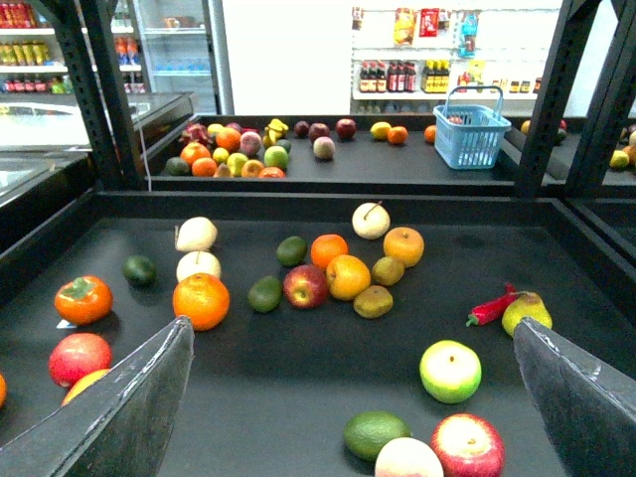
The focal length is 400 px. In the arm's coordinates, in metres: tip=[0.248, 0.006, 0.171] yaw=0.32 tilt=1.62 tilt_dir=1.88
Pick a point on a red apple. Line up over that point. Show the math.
Red apple: pixel (467, 448)
Spot straight below the gripper: below the picture
Error right in the picture ≈ 0.148 m
Error up in the picture ≈ 0.205 m
Picture right, in the arm's axes = (cos(yaw), sin(yaw)) = (cos(0.32), sin(0.32)) = (0.949, 0.315)
Picture up, in the arm's axes = (-sin(yaw), cos(yaw)) = (-0.315, 0.949)
Move = error right * picture right + error up * picture up = 0.148 * (0.949, 0.315) + 0.205 * (-0.315, 0.949) = (0.076, 0.241) m
Target = tip + move = (0.248, 0.006) + (0.076, 0.241) = (0.324, 0.247) m
Distance to move = sqrt(0.076^2 + 0.241^2) = 0.253 m
Lined up before moving (within 0.02 m)? 0.253 >= 0.02, so no
